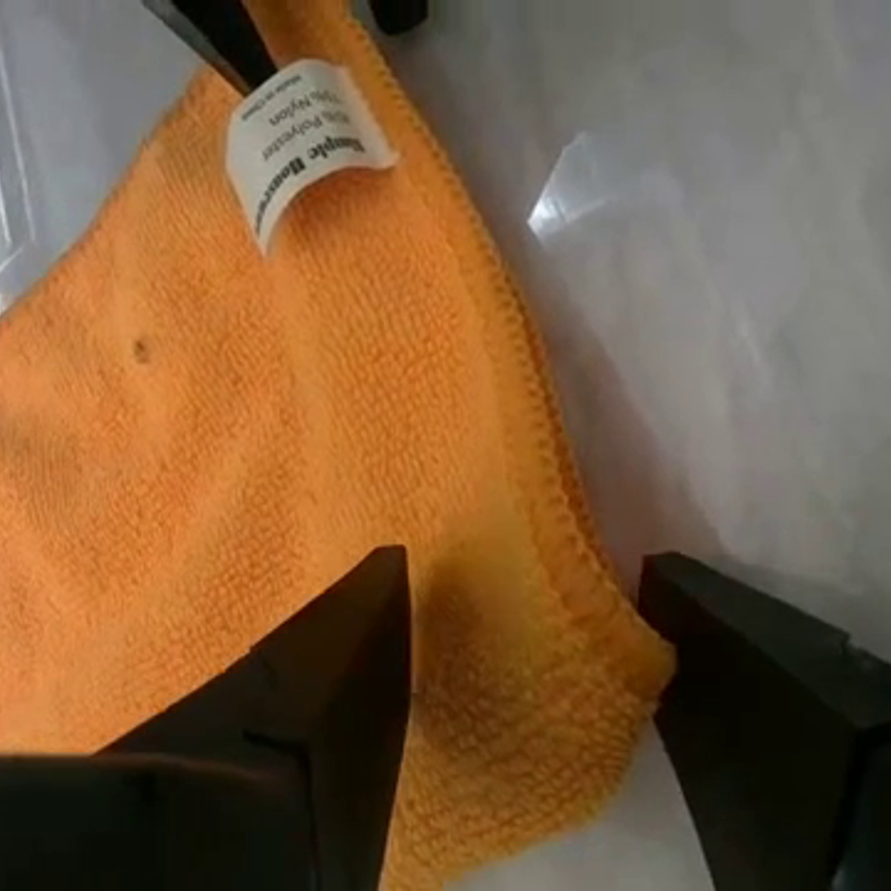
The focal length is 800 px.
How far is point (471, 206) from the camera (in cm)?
11.3
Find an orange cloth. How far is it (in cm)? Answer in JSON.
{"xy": [231, 417], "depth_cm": 13.3}
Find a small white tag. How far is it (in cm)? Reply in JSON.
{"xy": [303, 124], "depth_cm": 11.4}
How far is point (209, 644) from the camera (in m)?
0.131
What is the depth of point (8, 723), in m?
0.157
